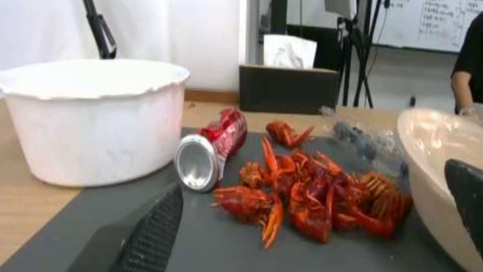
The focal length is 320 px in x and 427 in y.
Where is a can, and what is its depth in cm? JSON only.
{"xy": [204, 150], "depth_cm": 37.7}
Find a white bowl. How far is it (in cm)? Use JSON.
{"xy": [97, 123], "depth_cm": 35.1}
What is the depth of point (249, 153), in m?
0.514
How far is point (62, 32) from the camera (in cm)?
76.2
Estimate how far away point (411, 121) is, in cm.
37.1
